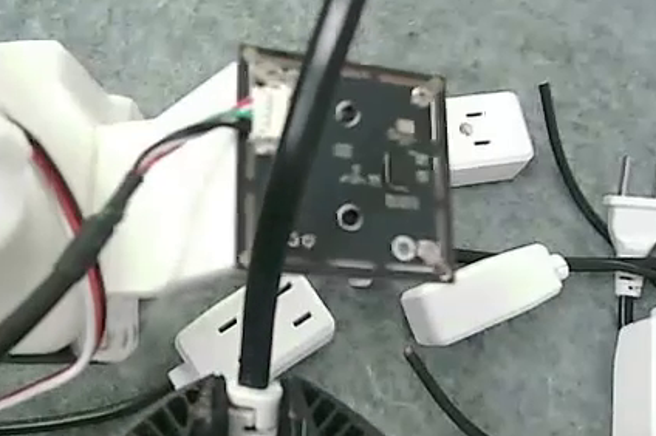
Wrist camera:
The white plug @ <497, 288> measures 2 cm across.
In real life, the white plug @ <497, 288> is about 6 cm long.
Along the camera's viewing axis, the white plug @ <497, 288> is 24 cm out.
